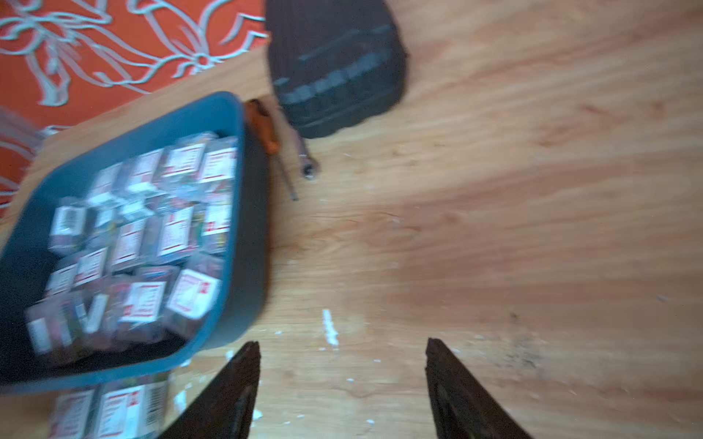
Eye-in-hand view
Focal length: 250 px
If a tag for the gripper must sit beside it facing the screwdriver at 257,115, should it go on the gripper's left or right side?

Left

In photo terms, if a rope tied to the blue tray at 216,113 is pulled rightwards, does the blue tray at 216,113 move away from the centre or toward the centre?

Toward the centre

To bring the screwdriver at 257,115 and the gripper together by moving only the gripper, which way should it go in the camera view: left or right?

Left

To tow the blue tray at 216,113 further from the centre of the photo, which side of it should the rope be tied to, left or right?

Left

